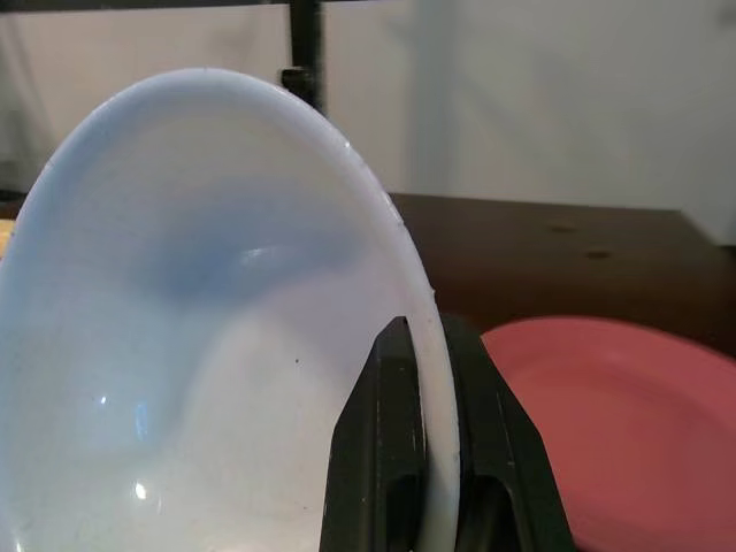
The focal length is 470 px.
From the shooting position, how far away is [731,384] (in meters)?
0.29

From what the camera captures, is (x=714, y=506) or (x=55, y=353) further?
(x=714, y=506)

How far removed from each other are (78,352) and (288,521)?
8.1 cm

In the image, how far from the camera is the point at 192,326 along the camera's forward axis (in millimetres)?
147

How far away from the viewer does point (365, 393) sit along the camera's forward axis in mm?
74

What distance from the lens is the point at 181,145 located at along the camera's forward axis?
4.60 inches

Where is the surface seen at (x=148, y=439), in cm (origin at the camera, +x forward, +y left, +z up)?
(14.1, 6.8, -5.2)

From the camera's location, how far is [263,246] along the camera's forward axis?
136 millimetres

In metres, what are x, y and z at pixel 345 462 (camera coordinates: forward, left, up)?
(0.065, 0.003, -0.027)

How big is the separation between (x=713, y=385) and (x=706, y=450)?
2.07 inches

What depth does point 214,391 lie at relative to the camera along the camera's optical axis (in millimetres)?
142

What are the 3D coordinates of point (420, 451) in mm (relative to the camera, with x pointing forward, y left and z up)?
(66, -7, -26)

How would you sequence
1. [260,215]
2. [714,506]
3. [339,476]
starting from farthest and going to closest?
[714,506] > [260,215] > [339,476]

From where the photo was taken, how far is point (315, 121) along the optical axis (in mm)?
79

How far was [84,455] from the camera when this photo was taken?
0.14 metres

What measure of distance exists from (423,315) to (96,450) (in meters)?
0.12

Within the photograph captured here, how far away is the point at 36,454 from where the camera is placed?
0.432 ft

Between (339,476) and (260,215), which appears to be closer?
(339,476)

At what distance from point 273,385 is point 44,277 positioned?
0.07 metres

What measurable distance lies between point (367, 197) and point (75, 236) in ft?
0.33

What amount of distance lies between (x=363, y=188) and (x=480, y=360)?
0.04 metres

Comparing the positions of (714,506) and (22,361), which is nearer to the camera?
(22,361)

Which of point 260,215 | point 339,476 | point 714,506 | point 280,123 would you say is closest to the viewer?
point 339,476
